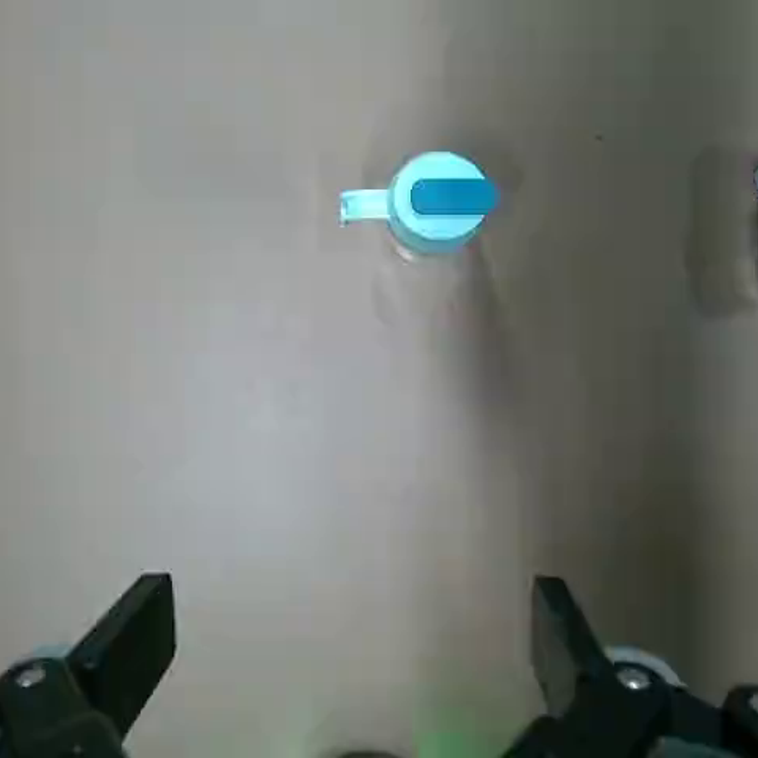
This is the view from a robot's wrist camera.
The separation between the fingertips and the bottle at (436, 202) measures 286 mm.
